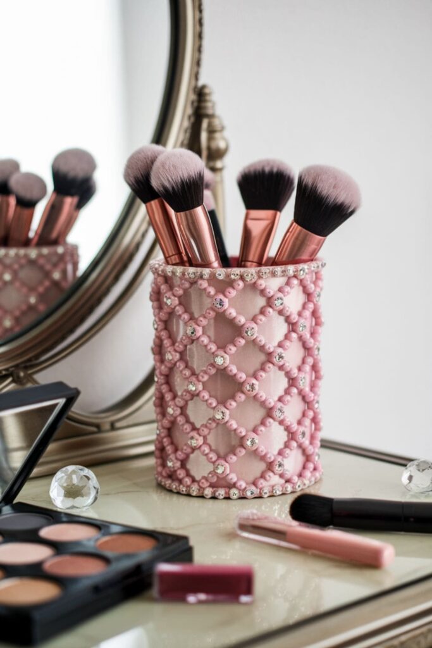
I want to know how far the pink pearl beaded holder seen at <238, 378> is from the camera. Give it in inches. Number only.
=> 26
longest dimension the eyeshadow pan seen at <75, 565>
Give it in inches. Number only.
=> 1
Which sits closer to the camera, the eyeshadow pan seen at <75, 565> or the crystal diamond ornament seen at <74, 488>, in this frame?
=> eyeshadow pan
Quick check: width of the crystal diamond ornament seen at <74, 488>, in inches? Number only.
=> 1
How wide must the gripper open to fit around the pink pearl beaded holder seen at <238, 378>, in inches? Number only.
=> 3
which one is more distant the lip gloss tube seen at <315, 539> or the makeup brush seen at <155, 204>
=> makeup brush
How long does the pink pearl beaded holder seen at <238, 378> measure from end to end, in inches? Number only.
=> 5
